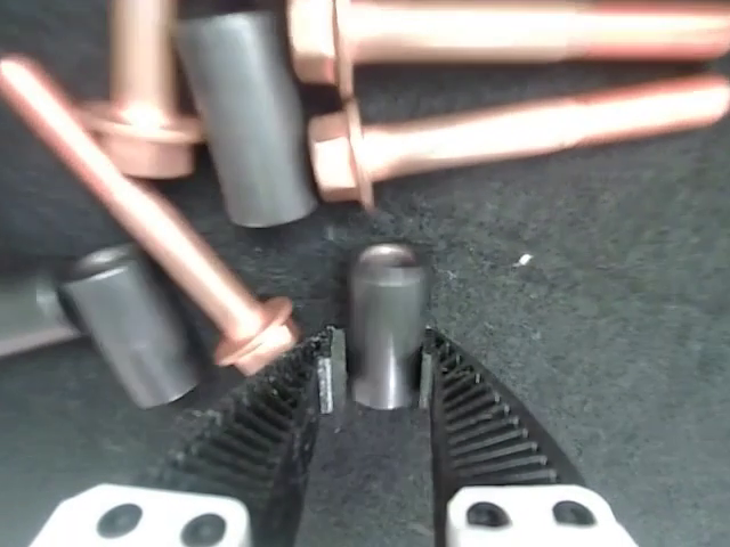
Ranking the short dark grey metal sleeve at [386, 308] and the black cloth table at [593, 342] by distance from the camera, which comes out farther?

the black cloth table

